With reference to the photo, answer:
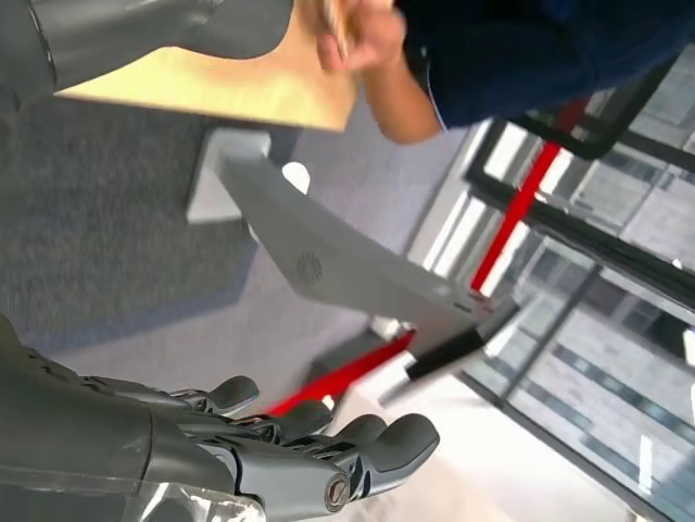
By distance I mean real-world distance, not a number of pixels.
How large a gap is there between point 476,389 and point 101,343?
263.7cm

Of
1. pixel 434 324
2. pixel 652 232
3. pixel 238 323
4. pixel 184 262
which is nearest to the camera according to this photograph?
pixel 434 324

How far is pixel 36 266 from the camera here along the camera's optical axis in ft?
4.037

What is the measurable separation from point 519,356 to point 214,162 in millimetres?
2774

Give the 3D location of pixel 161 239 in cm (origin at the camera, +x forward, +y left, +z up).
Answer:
(153.9, 63.5, 7.2)

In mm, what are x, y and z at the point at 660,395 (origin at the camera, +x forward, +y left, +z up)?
(3151, -1993, -861)

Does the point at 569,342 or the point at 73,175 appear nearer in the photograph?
the point at 73,175

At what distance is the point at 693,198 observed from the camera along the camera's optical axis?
3080 millimetres

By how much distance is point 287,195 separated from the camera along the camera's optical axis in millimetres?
1385

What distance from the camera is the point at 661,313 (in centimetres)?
305.1

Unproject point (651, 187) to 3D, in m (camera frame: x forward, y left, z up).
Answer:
(3.171, -1.933, 0.469)

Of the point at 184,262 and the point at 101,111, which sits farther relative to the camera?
the point at 184,262

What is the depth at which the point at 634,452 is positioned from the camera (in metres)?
3.273

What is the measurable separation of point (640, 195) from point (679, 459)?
1714 mm

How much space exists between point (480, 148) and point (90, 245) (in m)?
2.697

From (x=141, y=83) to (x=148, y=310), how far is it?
153.1cm

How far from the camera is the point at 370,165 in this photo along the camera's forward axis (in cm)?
235.0

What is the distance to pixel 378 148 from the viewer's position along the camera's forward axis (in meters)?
2.317

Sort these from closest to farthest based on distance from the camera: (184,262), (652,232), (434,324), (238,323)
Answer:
(434,324), (184,262), (238,323), (652,232)

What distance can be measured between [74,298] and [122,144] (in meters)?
0.544

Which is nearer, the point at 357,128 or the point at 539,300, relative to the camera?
the point at 357,128

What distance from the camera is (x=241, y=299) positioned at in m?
2.189

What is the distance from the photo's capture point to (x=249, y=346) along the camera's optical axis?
8.357 feet
